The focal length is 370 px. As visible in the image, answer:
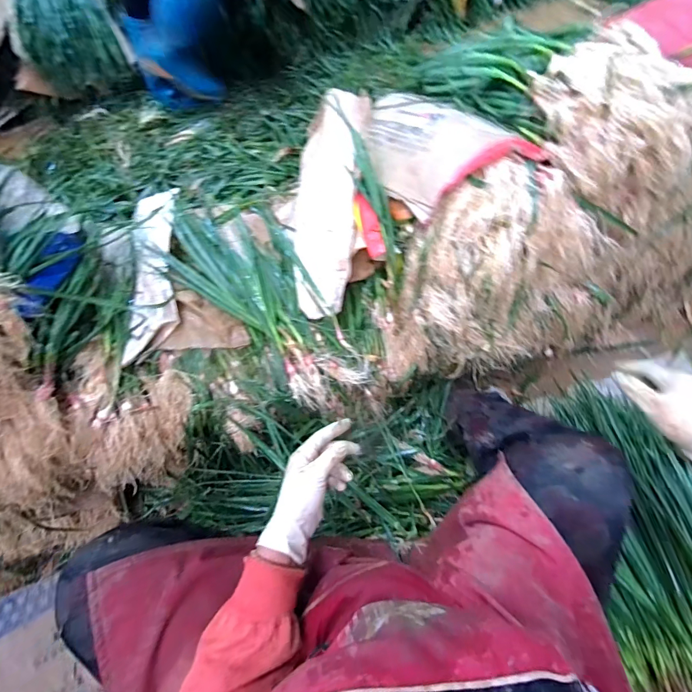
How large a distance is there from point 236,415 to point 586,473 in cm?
52.2

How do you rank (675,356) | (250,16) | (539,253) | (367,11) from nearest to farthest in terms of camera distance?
(539,253), (675,356), (250,16), (367,11)

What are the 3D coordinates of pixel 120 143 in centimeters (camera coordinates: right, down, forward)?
(-74.7, -67.3, 121.3)

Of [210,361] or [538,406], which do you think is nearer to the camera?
[210,361]

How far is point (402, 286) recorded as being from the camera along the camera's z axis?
0.737 meters

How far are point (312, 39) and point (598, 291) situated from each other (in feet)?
4.916

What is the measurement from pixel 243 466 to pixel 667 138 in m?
0.912

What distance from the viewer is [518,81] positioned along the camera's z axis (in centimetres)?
63.9

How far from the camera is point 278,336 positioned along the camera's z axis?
0.681 meters

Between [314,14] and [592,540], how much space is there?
5.950ft

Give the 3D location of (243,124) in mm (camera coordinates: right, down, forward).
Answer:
(-334, -724, 1195)

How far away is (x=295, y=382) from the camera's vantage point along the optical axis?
26.04 inches

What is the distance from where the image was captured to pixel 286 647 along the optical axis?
35.8 cm

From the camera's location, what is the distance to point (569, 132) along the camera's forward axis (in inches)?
22.64

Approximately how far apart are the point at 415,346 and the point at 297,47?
143.0 cm

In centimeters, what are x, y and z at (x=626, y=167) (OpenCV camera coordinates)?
(45.4, -28.7, 59.0)

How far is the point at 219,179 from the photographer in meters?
1.085

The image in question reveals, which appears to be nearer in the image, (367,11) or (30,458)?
(30,458)

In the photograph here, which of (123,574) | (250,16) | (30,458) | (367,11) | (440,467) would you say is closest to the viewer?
(123,574)

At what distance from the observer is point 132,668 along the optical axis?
1.160ft

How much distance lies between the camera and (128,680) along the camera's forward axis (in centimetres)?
35.0

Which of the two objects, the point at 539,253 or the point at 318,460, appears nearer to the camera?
the point at 318,460

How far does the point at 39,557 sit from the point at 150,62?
1.393m
